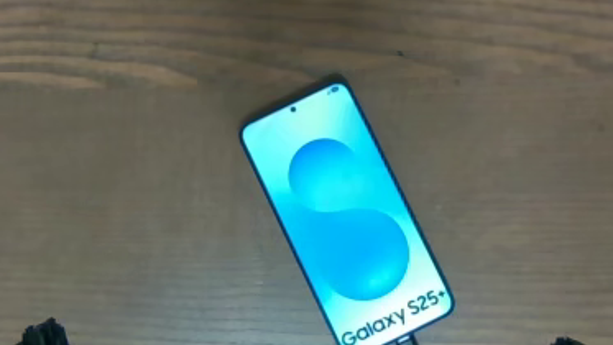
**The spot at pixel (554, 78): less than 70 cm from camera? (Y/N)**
Y

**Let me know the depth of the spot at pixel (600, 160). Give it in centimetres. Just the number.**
33.7

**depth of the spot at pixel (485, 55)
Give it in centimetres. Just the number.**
34.3

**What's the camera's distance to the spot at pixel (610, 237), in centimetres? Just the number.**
33.3

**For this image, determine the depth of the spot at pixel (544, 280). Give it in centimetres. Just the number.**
33.0

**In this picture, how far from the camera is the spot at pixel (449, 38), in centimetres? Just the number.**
34.4

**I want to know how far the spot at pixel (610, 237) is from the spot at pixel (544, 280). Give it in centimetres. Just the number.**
5.0

